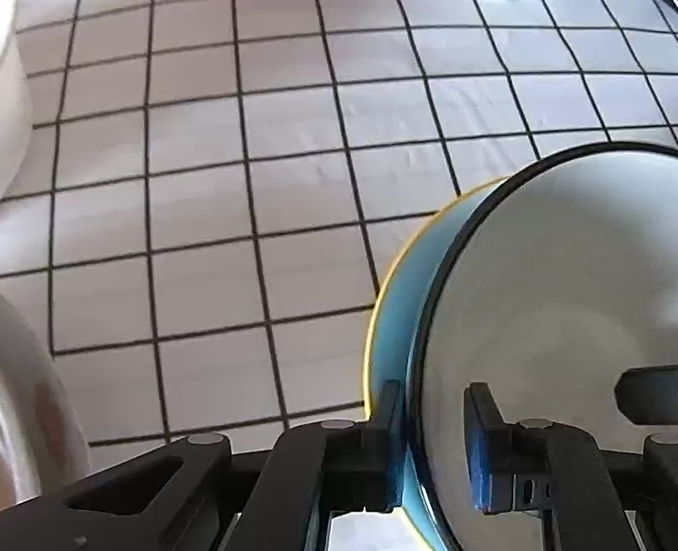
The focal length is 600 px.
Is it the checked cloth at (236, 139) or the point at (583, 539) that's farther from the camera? That's the checked cloth at (236, 139).
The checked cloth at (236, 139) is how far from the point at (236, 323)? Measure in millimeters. Roughly 89 millimeters in a straight line.
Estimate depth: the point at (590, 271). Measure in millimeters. 158 millimeters from the camera.
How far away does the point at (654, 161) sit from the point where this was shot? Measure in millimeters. The camera is 138 millimeters from the point at (654, 161).
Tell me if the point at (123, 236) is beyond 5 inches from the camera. Yes.
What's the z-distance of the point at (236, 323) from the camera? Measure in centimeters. About 24.5 centimeters.
